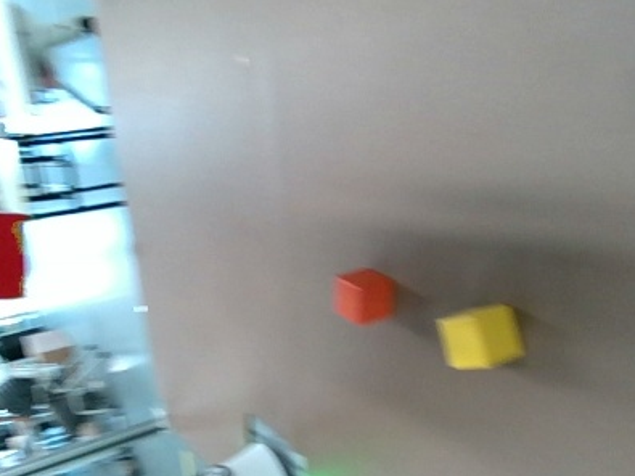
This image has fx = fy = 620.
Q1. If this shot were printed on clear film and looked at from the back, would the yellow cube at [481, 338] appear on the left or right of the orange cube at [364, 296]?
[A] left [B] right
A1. [A]

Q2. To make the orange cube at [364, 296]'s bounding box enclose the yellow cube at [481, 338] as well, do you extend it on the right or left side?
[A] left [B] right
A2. [B]

